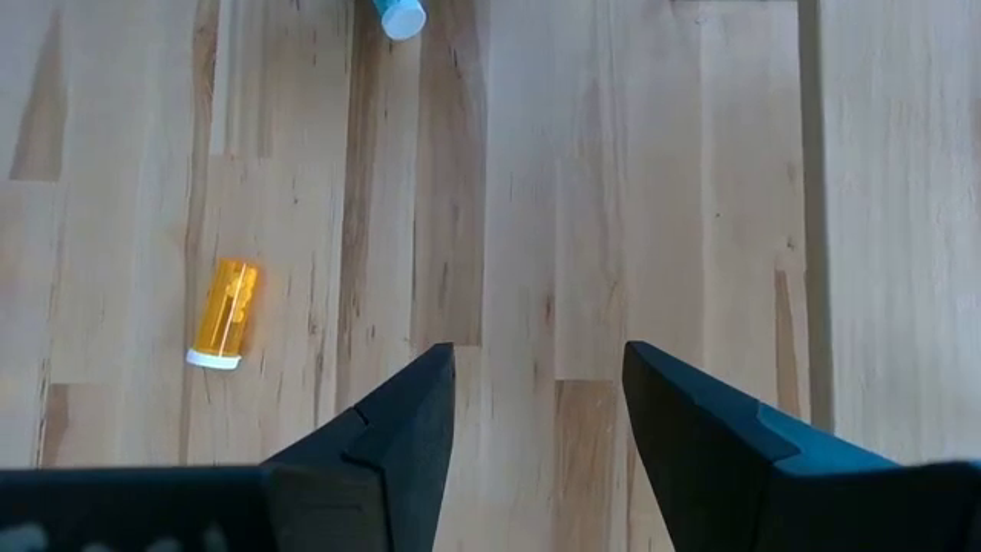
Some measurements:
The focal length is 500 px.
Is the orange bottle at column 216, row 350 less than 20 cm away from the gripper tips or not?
No.
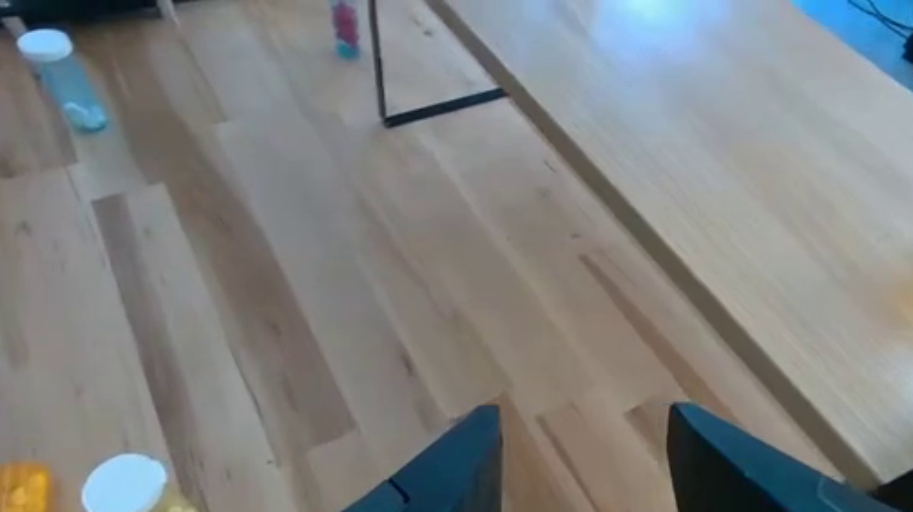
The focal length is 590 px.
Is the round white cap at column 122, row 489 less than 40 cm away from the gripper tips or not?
Yes.
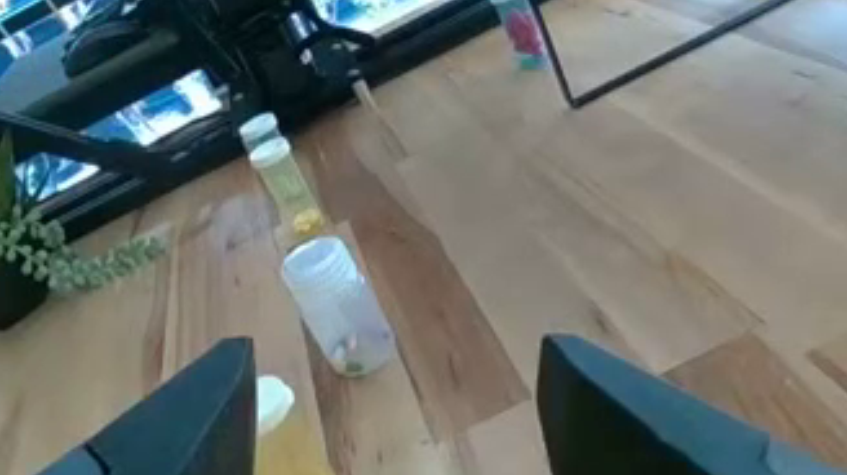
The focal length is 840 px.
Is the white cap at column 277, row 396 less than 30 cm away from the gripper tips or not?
Yes.
